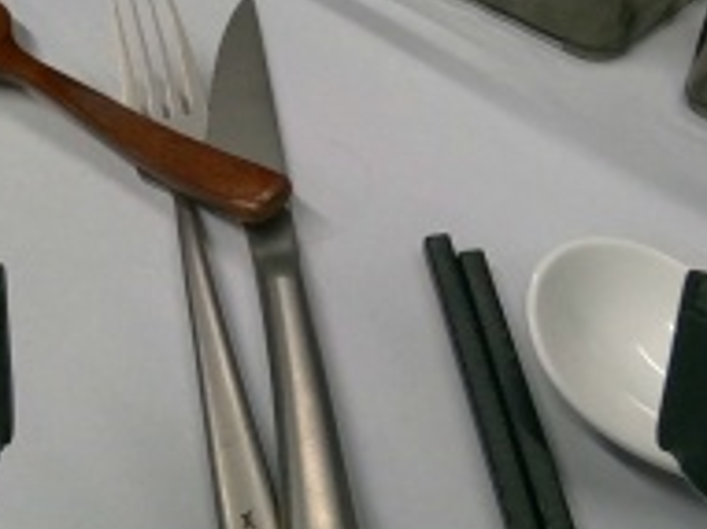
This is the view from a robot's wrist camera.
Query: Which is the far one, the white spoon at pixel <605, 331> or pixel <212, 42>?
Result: Pixel <212, 42>
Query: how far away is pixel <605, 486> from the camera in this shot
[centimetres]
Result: 15.4 cm
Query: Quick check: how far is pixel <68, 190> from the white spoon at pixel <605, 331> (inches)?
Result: 5.4 in
